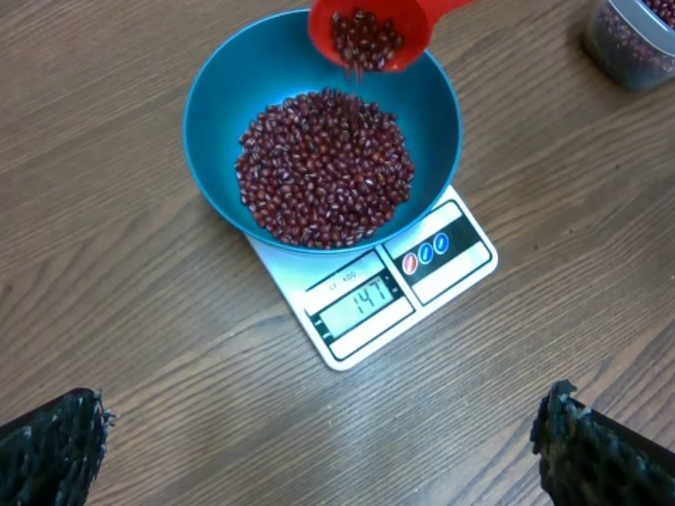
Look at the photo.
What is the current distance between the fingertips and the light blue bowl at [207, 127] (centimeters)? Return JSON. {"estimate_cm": 24.5}
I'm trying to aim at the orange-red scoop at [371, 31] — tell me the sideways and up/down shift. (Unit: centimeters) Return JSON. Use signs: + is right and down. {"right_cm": 2.5, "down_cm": -7.2}
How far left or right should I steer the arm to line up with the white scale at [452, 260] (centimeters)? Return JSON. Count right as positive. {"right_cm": 9.4}
